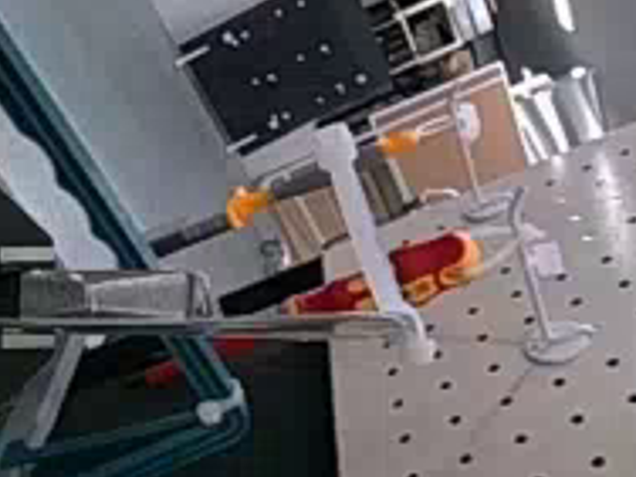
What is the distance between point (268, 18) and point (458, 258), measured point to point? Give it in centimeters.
453 cm
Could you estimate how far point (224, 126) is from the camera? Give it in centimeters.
472 cm
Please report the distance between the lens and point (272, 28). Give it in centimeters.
469 cm
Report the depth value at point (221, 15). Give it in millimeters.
4912 mm
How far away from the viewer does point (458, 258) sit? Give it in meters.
0.35 m
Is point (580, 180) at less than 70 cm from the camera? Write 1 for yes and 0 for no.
1
